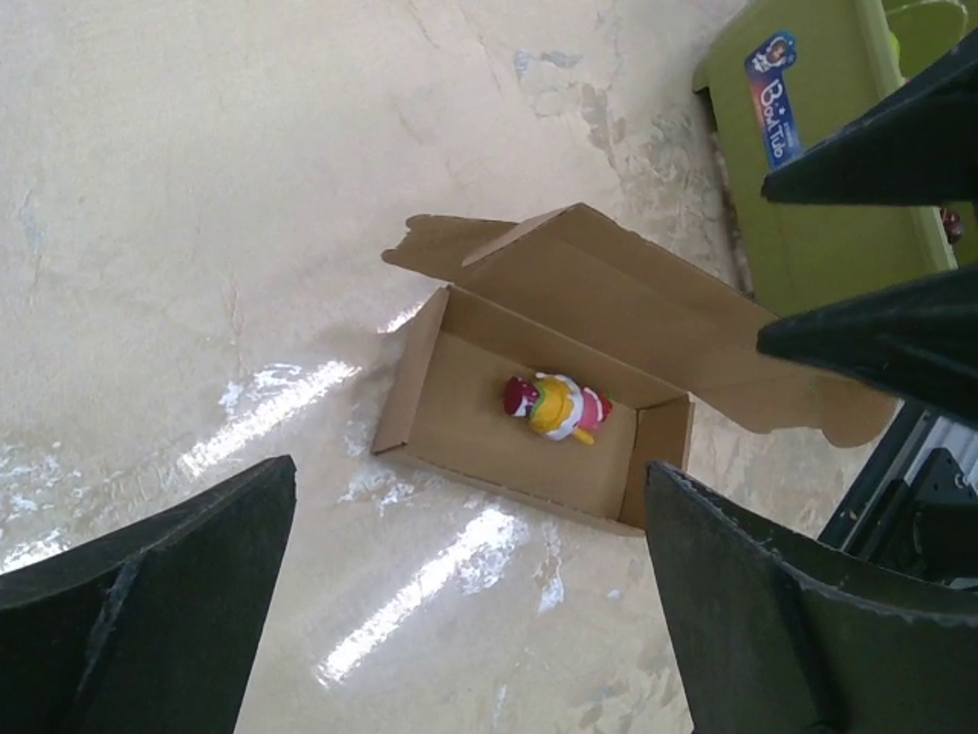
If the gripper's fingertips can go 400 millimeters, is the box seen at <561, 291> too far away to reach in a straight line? no
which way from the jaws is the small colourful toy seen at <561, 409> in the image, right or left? right
